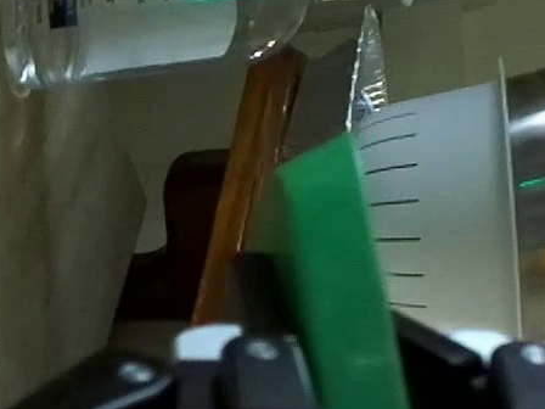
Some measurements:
<question>How far is the spot at pixel (494,88) from me, looking through this camera?</question>
<answer>73.5 centimetres</answer>
<question>How far is the spot at pixel (113,178) from me, looking through this camera?</question>
<answer>75.7 centimetres</answer>
<question>How far is the spot at pixel (117,169) from me, looking through this camera?</question>
<answer>76.5 centimetres</answer>
<question>How far is the spot at pixel (406,218) from me, looking through this camera?</question>
<answer>70.1 centimetres</answer>
<question>How far is the spot at pixel (320,331) from me, looking through this camera?</question>
<answer>13.1 centimetres</answer>
<question>How far is the spot at pixel (464,76) from me, looking through this camera?</question>
<answer>102.8 centimetres</answer>
